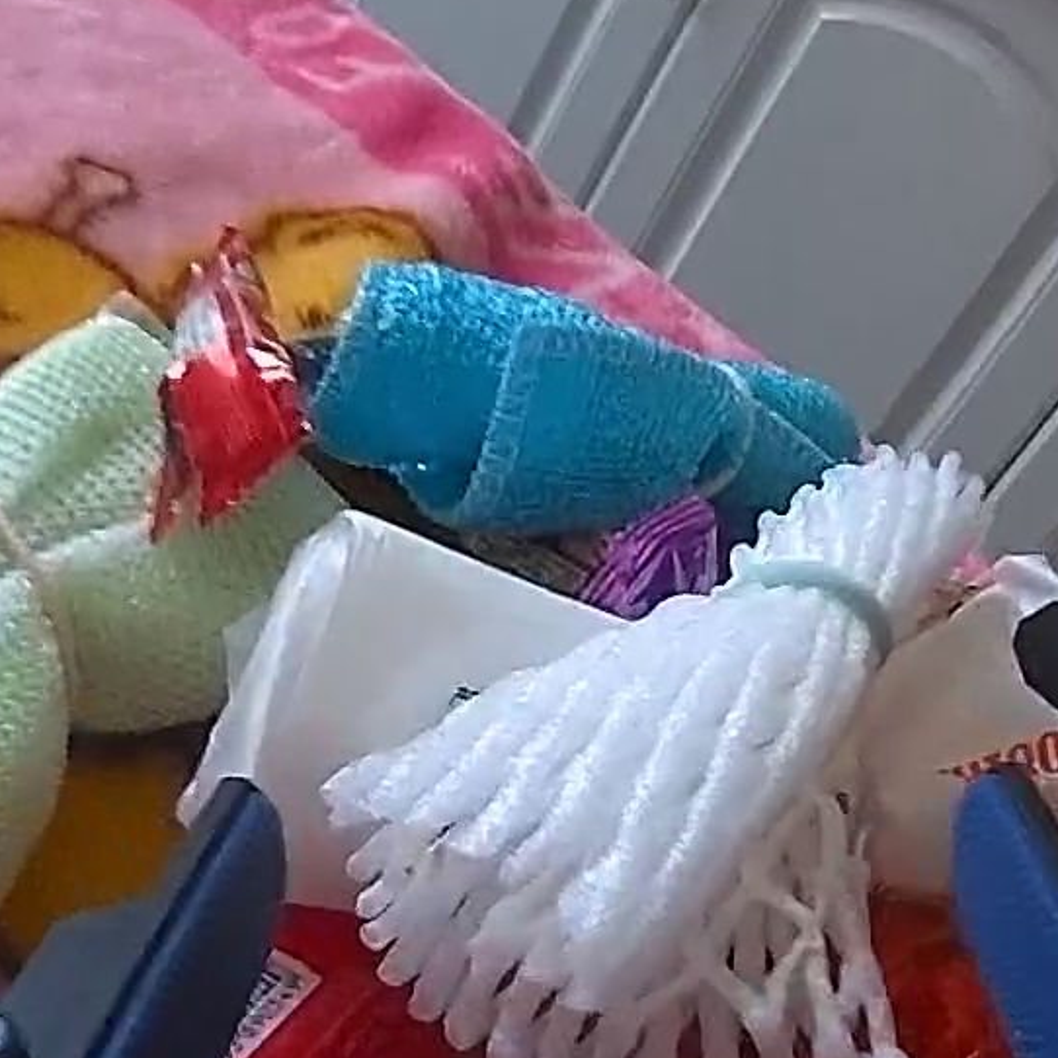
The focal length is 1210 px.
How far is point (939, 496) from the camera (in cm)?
19.4
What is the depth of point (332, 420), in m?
0.217
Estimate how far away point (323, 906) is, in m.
0.154
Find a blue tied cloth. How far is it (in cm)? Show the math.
Pixel: (512, 408)
Endpoints: (547, 533), (617, 324)
Size in pixels = sqrt((617 - 547)**2 + (533 - 324)**2) = 220 px
True size ~ 4.1 cm
Depth = focal length * true size / size in pixels = 1210 * 4.1 / 220 = 22.6 cm
